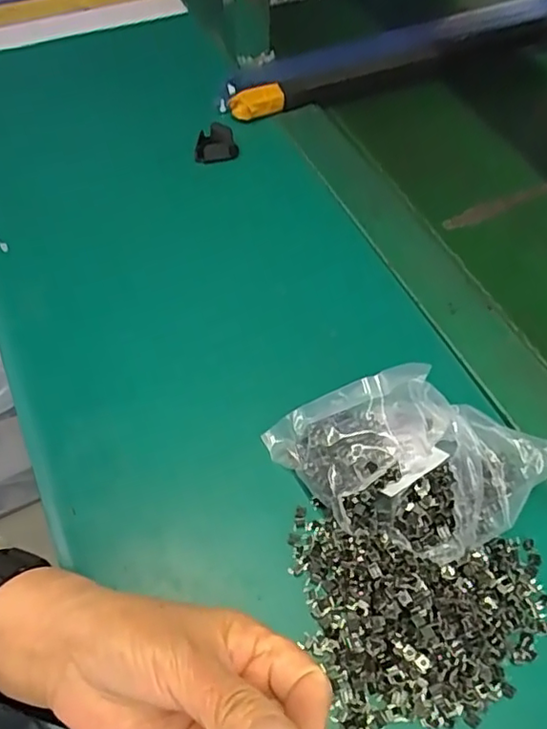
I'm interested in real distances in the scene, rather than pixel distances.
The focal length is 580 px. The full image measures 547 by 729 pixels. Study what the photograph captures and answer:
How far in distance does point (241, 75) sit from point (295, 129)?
101 mm

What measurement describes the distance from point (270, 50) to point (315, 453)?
0.49 meters

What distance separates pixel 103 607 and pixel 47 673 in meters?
0.04

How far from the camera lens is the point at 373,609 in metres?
0.31

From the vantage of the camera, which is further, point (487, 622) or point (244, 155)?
point (244, 155)

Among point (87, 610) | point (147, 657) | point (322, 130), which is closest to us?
point (147, 657)

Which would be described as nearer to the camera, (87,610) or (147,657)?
(147,657)

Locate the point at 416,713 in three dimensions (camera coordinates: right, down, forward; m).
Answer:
(0.074, 0.182, 0.288)

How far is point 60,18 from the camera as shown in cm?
69.8

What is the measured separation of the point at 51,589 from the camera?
247mm

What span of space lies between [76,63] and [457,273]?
0.53 m

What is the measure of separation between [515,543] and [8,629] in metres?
0.28

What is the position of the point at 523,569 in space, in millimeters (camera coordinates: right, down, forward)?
(147, 122, 340)

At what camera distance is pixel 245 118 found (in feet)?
1.92

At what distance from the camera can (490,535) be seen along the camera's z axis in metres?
0.34

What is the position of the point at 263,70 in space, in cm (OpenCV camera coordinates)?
(-1.1, -29.6, 63.1)

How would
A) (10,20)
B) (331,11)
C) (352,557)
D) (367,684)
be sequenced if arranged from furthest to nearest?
(331,11)
(10,20)
(352,557)
(367,684)

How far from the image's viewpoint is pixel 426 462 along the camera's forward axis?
34.9 centimetres

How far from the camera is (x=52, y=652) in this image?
230 millimetres

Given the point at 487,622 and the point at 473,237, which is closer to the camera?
the point at 487,622

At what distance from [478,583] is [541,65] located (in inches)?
25.01

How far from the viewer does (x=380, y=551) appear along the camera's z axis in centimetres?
33.3

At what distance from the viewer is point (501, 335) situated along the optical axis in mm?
445
